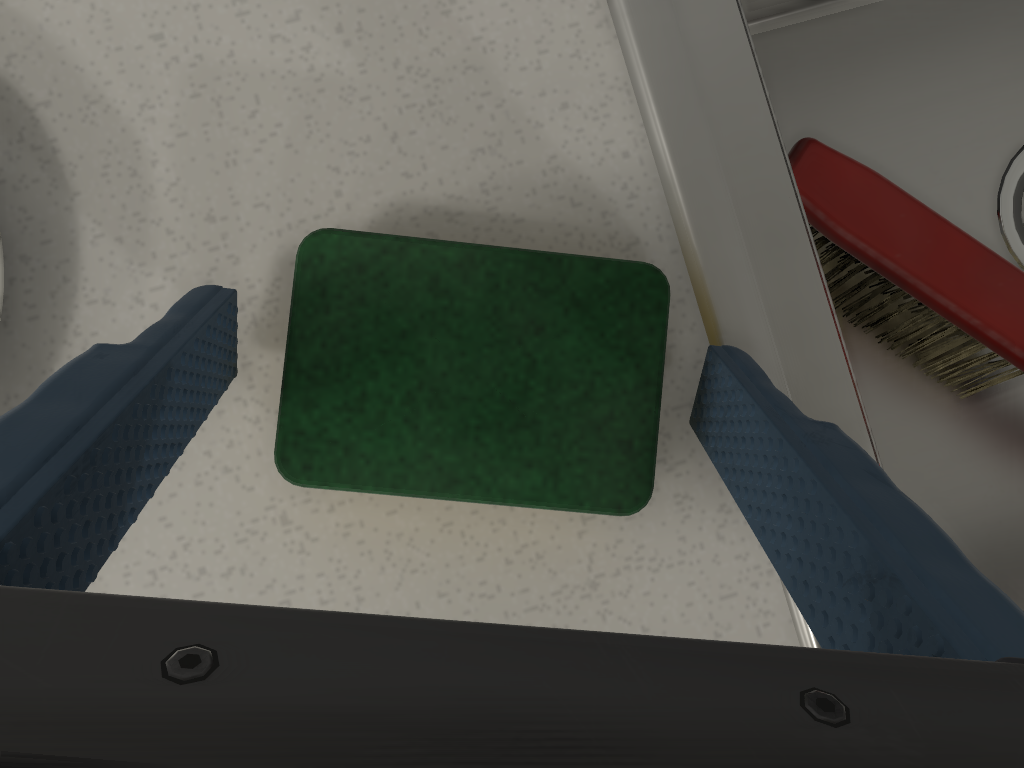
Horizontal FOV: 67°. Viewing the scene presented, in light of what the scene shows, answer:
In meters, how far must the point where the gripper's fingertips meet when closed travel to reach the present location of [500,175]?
0.059

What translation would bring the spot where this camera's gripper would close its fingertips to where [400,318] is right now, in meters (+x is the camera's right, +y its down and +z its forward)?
(-0.018, -0.010, -0.015)

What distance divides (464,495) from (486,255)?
6.0 cm

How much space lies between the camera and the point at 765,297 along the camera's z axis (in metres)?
0.229

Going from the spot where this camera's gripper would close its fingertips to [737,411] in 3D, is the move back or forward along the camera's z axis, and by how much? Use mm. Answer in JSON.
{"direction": "back", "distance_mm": 24}

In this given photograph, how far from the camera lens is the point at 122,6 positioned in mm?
225

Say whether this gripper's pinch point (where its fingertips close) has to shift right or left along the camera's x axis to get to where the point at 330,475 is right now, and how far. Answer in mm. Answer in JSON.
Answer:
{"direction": "left", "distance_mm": 34}

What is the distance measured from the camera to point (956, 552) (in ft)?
0.413

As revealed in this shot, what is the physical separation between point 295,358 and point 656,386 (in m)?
0.090

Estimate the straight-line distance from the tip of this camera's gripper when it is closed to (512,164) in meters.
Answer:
0.062

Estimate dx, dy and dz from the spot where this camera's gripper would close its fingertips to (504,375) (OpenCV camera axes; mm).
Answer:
(8, 5, -14)

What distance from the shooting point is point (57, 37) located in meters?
0.224

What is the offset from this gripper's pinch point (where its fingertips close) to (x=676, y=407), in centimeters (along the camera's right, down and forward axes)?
(5.8, 1.4, 2.1)

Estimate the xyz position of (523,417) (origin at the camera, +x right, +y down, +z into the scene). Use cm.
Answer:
(0.3, 0.8, 19.4)

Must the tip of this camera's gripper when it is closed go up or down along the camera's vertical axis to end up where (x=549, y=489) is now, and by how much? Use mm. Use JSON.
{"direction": "down", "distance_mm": 33}

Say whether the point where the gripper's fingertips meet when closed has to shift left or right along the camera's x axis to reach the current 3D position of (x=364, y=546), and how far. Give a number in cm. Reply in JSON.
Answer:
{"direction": "left", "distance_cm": 3.2}

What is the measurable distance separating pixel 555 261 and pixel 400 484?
0.068 meters

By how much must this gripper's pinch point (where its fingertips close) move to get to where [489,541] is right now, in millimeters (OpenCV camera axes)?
(3, 52, 16)

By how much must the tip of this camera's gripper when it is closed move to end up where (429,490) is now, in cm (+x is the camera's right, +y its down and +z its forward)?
(-1.0, 3.3, -1.6)

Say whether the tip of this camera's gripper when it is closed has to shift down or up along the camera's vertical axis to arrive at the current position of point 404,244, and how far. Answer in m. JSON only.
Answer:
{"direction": "up", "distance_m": 0.028}
